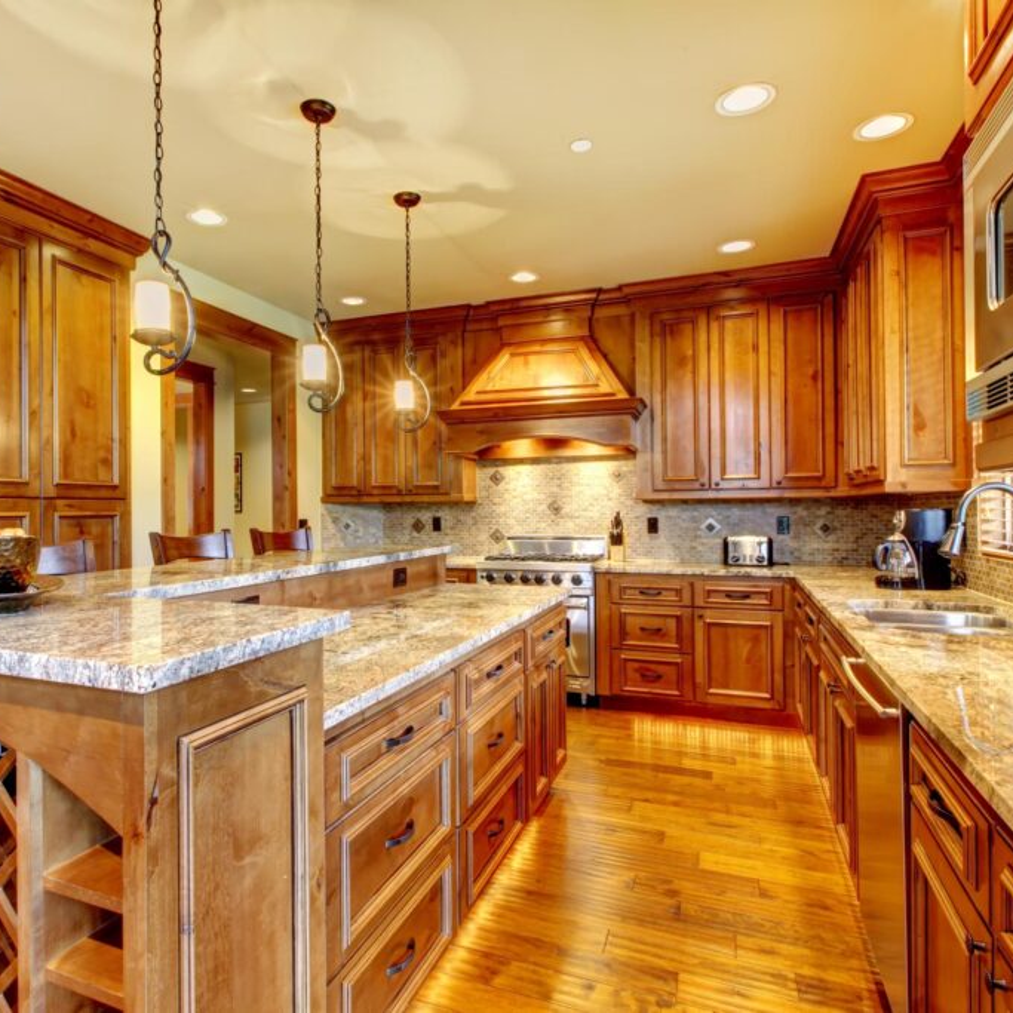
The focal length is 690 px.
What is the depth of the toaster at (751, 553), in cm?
431.2
